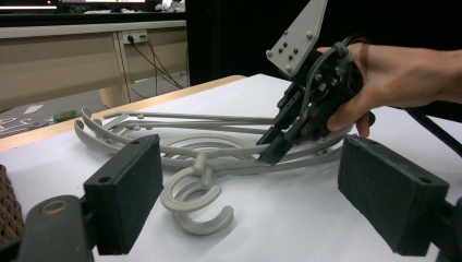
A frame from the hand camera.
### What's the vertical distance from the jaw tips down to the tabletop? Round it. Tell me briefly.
I'd estimate 0.14 m.

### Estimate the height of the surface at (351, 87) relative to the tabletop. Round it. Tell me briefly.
Its height is 0.13 m.

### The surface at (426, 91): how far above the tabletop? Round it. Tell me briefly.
Its height is 0.13 m.

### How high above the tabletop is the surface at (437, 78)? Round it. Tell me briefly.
It's 0.14 m up.

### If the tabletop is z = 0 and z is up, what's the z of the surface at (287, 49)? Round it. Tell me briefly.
Its height is 0.16 m.

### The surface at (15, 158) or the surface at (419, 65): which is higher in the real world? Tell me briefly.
It's the surface at (419, 65).

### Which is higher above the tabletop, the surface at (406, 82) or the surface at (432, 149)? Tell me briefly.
The surface at (406, 82) is higher.

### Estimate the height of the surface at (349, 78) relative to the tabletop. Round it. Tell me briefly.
It's 0.14 m up.

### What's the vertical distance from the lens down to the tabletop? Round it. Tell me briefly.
The camera is at 0.20 m.

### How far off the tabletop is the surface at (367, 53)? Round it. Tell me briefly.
Its height is 0.16 m.

